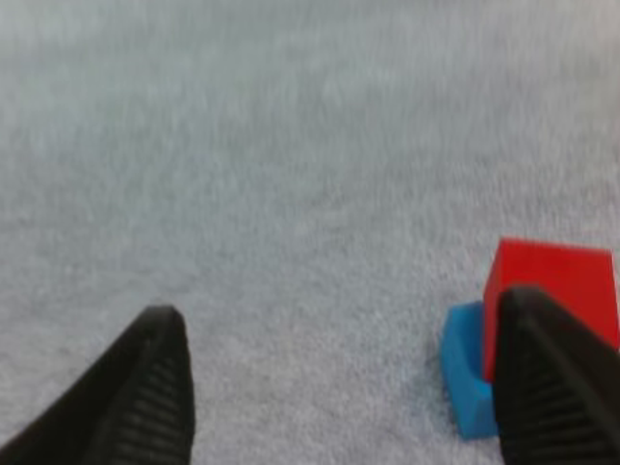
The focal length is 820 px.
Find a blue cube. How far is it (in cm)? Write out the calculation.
Pixel: (470, 394)
Opposite edges: (458, 305), (474, 438)
Size in pixels = sqrt((474 - 458)**2 + (438 - 305)**2) = 134 px
Physical size ~ 4.8 cm
Distance from the camera = focal length * physical size / size in pixels = 820 * 4.8 / 134 = 29.4 cm
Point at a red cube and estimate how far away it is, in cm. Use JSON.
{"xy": [574, 275], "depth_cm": 26.8}
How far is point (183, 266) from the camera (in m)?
0.377
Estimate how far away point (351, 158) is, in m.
0.411
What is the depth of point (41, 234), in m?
0.399
